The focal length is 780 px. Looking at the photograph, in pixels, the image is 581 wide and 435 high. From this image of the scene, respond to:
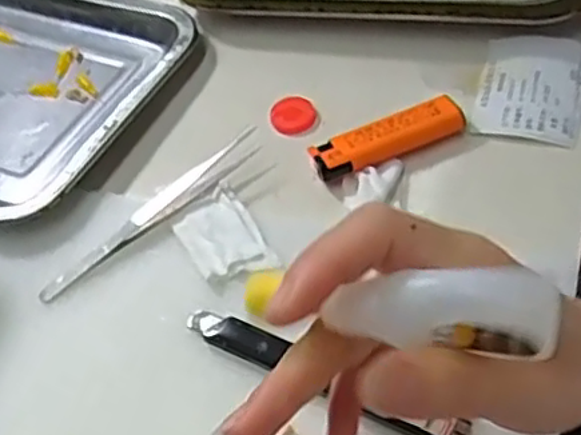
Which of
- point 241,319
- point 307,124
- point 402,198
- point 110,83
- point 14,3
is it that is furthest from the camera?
point 14,3

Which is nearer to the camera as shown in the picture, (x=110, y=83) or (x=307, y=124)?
(x=307, y=124)

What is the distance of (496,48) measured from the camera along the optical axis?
431mm

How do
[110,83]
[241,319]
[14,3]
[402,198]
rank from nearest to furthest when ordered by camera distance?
1. [241,319]
2. [402,198]
3. [110,83]
4. [14,3]

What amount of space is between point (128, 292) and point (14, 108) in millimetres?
174

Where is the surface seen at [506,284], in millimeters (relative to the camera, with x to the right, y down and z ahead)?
(57, 18, 203)

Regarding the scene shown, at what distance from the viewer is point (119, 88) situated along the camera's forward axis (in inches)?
18.73

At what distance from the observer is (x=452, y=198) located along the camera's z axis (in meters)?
0.39

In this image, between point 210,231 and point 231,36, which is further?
point 231,36

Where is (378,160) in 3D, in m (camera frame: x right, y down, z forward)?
(0.045, -0.029, 0.399)

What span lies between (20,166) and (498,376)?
0.32 meters

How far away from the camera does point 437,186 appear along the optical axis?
39.0 centimetres

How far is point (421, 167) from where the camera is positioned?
0.40 metres

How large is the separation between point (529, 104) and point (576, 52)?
46 millimetres

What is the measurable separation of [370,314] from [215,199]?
194 mm

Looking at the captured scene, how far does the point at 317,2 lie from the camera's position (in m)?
0.45

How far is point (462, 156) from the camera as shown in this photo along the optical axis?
1.309 ft

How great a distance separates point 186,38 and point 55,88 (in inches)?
3.50

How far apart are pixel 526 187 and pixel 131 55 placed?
0.26 meters

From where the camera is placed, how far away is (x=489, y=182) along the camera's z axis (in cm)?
38.6

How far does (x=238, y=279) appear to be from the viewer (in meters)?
0.37

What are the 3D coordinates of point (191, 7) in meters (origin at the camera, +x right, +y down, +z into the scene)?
(-0.061, -0.131, 0.487)
